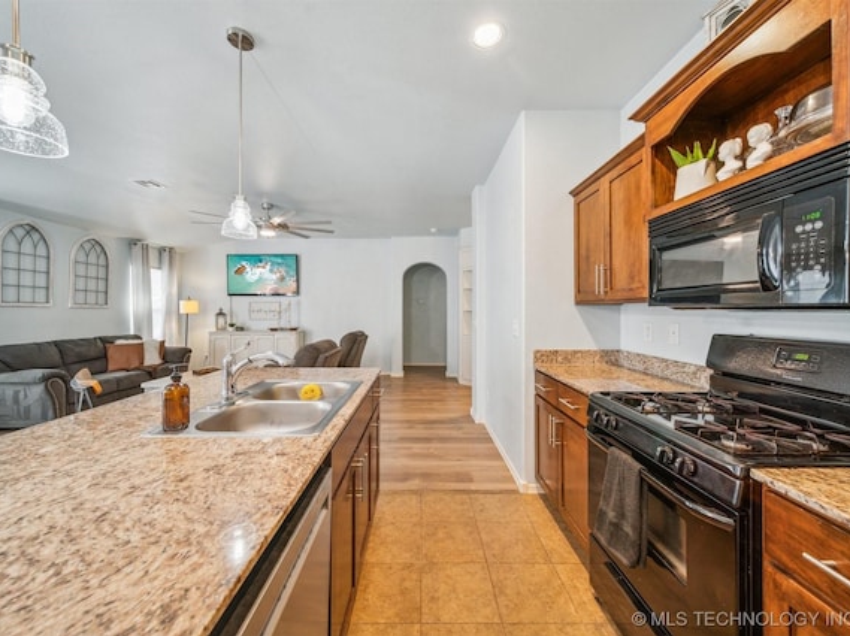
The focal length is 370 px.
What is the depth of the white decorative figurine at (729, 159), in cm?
138.9
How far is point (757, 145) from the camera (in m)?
1.276
